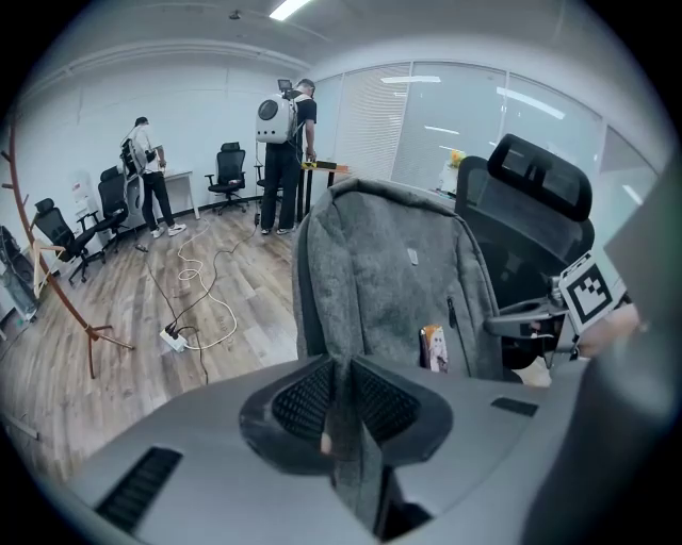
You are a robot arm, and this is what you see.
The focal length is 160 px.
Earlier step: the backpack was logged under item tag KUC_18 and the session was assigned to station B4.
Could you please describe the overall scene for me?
This is an office-like room with a wood-look floor, black office chairs and glass panels along one side. A large grey backpack is in front of the gripper, with a small colourful packet on it. In the background, people wearing backpacks stand by tables, and a wooden coat stand is on the left.
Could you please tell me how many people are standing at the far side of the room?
Two people.
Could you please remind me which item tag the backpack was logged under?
The backpack was logged under item tag KUC_18.
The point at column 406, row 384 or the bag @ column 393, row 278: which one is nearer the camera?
The point at column 406, row 384.
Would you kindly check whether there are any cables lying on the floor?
Yes, there are cables lying on the wood-look floor.
